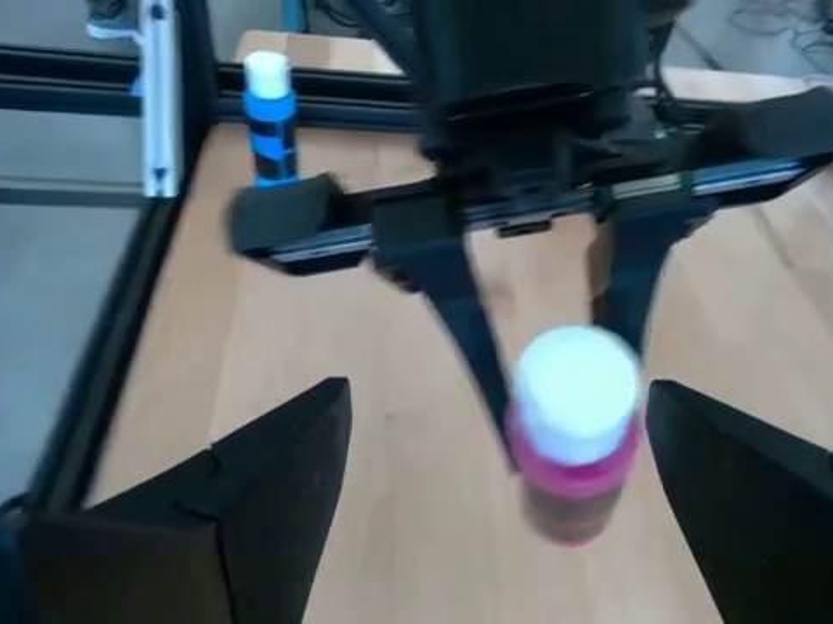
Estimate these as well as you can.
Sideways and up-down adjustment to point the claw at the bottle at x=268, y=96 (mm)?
135 mm left, then 56 mm up
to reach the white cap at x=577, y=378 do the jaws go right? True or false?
true
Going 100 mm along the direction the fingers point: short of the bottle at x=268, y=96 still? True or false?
true
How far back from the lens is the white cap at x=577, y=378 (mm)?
125 mm
